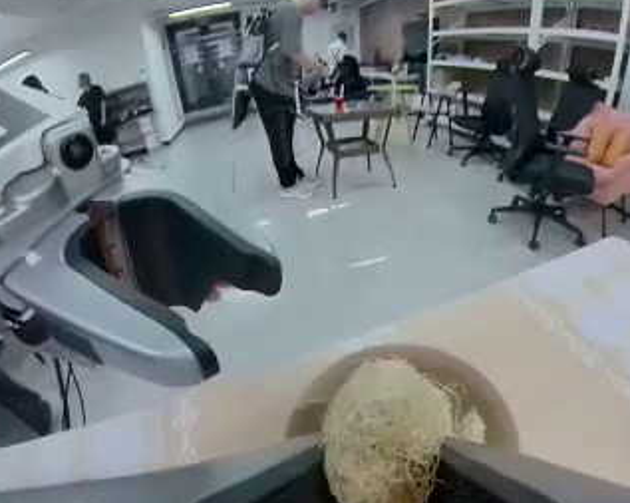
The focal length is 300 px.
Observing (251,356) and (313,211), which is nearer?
(251,356)

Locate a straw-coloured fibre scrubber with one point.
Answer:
(382, 442)

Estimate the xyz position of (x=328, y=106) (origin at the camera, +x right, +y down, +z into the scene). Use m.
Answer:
(0.080, -1.202, 2.426)

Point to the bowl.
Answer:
(472, 402)

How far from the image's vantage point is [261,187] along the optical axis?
115.54 inches

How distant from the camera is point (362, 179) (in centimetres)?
275.1

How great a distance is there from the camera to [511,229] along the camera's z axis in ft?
5.87

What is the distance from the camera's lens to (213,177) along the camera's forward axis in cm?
345.3

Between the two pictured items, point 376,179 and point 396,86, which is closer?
point 376,179

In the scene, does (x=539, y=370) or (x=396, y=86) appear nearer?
(x=539, y=370)

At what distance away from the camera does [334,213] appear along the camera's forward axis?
2274 millimetres

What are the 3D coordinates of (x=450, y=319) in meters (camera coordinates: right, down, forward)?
(0.123, 0.061, 0.251)

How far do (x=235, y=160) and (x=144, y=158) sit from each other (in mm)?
2513

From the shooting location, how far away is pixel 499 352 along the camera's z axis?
210mm

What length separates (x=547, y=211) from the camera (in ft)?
5.45

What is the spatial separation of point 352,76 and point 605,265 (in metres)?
6.17

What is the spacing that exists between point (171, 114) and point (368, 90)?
13.635 feet

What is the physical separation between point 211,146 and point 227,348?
4.25 m

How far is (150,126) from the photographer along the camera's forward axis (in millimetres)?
5405
